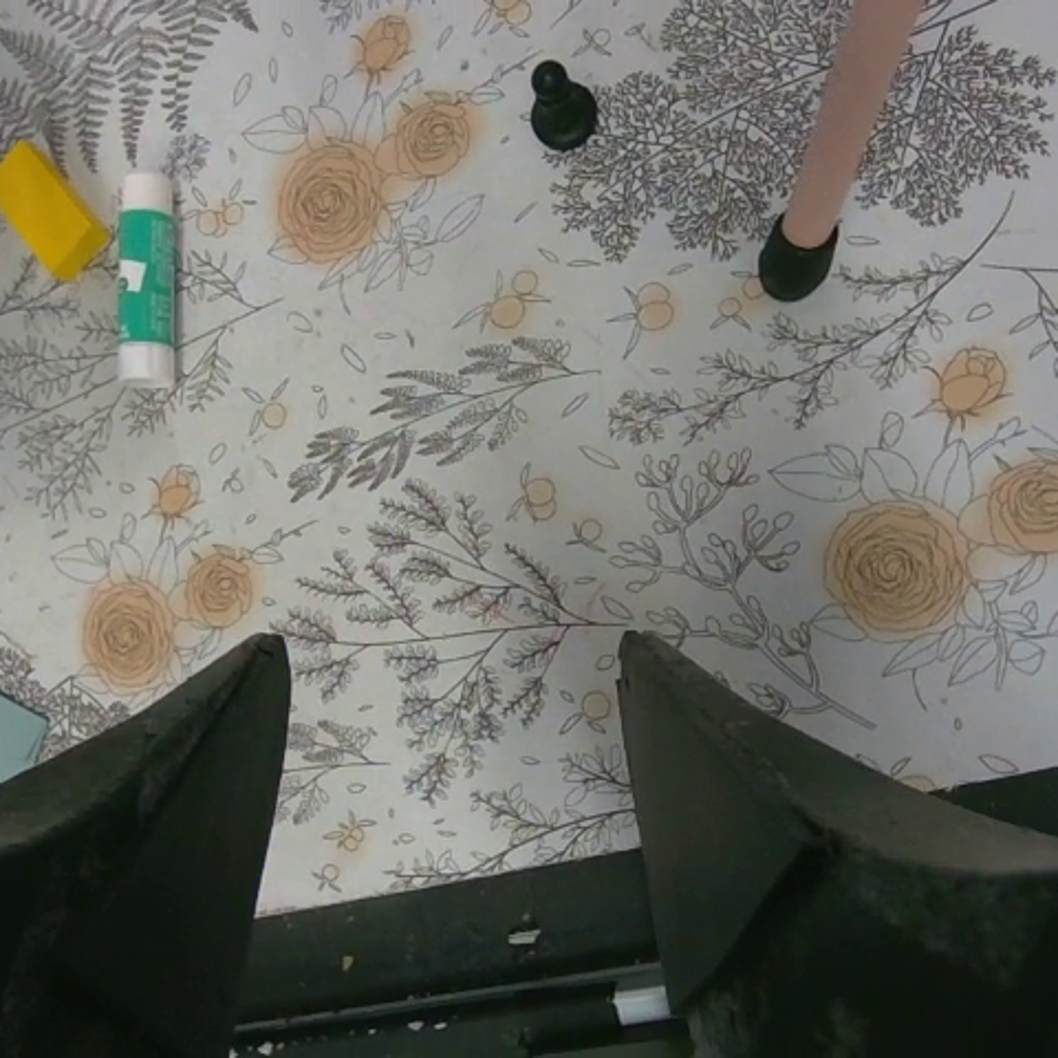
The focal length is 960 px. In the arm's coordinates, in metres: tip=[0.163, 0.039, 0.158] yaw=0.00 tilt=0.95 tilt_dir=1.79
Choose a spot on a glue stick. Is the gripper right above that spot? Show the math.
Glue stick: pixel (146, 232)
Spot straight below the gripper: (605, 618)
Error right in the image ~ -0.156 m
Error up in the image ~ 0.135 m
Image right, in the arm's axes = (cos(yaw), sin(yaw)) = (cos(0.00), sin(0.00)) = (1.000, 0.000)
Image up, in the arm's axes = (-sin(yaw), cos(yaw)) = (0.000, 1.000)
Move = error right * image right + error up * image up = -0.156 * (1.000, 0.000) + 0.135 * (0.000, 1.000) = (-0.156, 0.135) m
New position = tip + move = (0.163, 0.039) + (-0.156, 0.135) = (0.007, 0.174) m
Length of the move = sqrt((-0.156)**2 + 0.135**2) = 0.206 m
Lined up (within 0.02 m)? 0.206 >= 0.02, so no
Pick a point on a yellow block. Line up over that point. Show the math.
Yellow block: pixel (29, 188)
Spot straight below the gripper: (605, 618)
Error right in the image ~ -0.211 m
Error up in the image ~ 0.161 m
Image right, in the arm's axes = (cos(yaw), sin(yaw)) = (cos(0.00), sin(0.00)) = (1.000, 0.000)
Image up, in the arm's axes = (-sin(yaw), cos(yaw)) = (0.000, 1.000)
Move = error right * image right + error up * image up = -0.211 * (1.000, 0.000) + 0.161 * (0.000, 1.000) = (-0.211, 0.161) m
New position = tip + move = (0.163, 0.039) + (-0.211, 0.161) = (-0.048, 0.200) m
Length of the move = sqrt((-0.211)**2 + 0.161**2) = 0.265 m
Lined up to begin with (within 0.02 m)? 0.265 >= 0.02, so no
